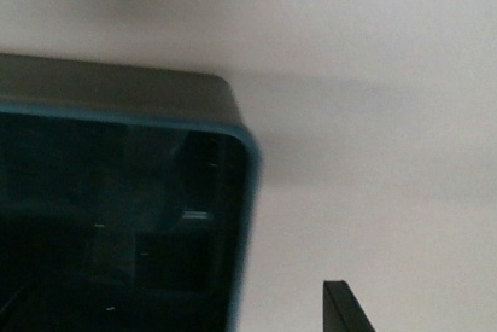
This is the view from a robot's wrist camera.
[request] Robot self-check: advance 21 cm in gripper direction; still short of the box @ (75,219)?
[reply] no
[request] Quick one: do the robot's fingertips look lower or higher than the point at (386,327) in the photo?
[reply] higher
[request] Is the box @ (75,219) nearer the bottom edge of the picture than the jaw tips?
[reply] no
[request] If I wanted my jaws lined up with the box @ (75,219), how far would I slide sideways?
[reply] left: 72 mm
